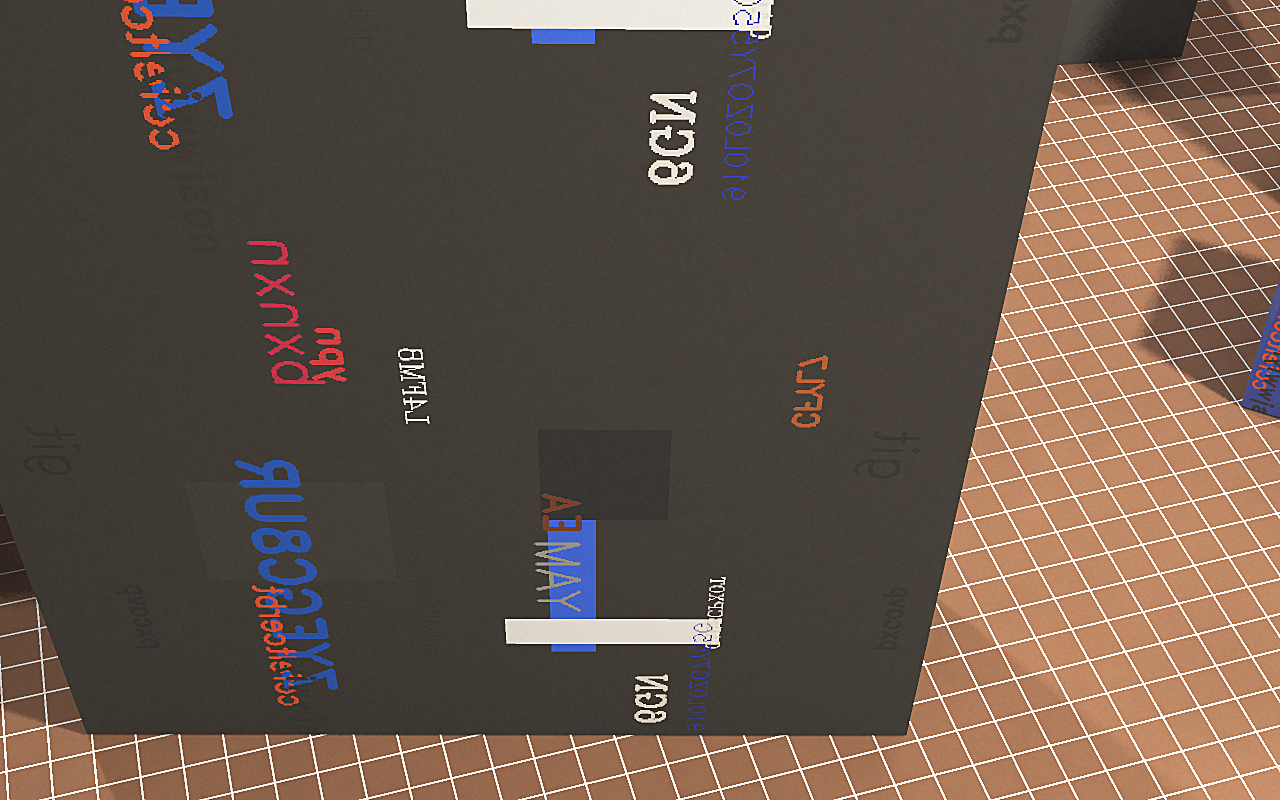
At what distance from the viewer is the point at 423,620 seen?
43.0 cm

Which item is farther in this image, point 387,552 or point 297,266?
point 387,552

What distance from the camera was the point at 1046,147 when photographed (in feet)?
2.081

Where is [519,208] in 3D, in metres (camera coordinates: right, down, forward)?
(-0.022, -0.036, 0.336)

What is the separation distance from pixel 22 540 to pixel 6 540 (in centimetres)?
10.8

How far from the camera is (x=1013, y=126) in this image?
0.324m

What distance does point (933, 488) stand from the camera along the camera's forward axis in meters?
0.396

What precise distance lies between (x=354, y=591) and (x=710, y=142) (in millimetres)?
154

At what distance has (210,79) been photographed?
12.38 inches

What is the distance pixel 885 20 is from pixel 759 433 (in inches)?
4.14

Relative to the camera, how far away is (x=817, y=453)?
38.7 cm

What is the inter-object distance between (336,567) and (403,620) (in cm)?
2.4

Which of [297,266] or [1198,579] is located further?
[1198,579]

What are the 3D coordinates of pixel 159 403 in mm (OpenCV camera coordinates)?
(-99, 1, 374)

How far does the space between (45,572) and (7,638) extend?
0.081 m

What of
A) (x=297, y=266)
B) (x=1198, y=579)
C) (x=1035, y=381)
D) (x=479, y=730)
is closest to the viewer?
(x=297, y=266)

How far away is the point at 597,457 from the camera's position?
15.26 inches

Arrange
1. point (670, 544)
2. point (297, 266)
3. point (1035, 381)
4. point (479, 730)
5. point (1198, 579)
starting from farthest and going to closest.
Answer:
point (1035, 381), point (1198, 579), point (479, 730), point (670, 544), point (297, 266)

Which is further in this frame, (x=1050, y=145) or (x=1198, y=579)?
(x=1050, y=145)

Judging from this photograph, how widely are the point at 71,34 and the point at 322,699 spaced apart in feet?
0.659

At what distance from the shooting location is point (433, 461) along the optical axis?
0.388 m

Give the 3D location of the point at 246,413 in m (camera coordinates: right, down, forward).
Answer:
(-0.082, 0.003, 0.377)

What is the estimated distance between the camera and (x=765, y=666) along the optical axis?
445 mm
